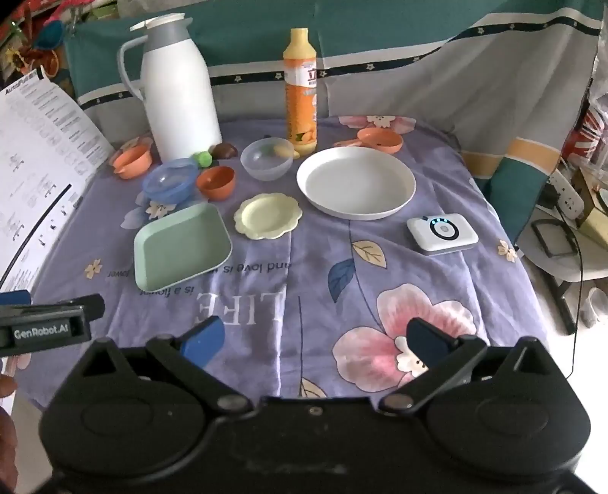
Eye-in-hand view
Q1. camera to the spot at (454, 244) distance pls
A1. It's roughly 33.8 cm from the lens.

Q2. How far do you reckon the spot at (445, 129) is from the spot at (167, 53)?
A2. roughly 61.2 cm

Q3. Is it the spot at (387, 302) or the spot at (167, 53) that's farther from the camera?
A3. The farther one is the spot at (167, 53).

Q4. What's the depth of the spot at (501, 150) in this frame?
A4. The spot at (501, 150) sits about 48.2 cm away.

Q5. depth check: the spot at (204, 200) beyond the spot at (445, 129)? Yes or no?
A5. No.

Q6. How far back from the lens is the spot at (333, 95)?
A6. Its depth is about 51.9 cm.

